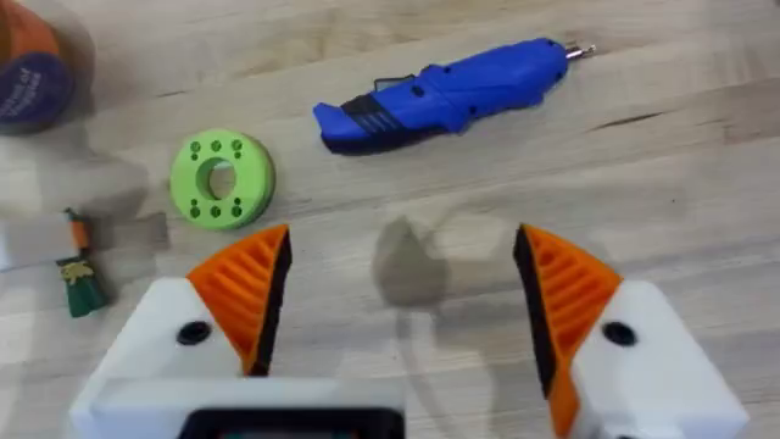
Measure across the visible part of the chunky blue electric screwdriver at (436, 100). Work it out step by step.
Real size ≈ 19.6 cm
Edges: (322, 131), (567, 65)
Size in pixels = √((567 − 322)² + (131 − 65)²) = 254 px
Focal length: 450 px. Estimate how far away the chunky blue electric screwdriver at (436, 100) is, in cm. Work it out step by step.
Depth = focal length × real size ÷ size in pixels = 450 × 19.6 ÷ 254 = 34.7 cm
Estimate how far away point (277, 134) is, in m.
0.41
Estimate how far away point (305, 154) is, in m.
0.40
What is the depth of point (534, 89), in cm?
34.2
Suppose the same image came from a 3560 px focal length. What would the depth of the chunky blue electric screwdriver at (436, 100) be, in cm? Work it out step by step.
Depth = focal length × real size ÷ size in pixels = 3560 × 19.6 ÷ 254 = 274.7 cm
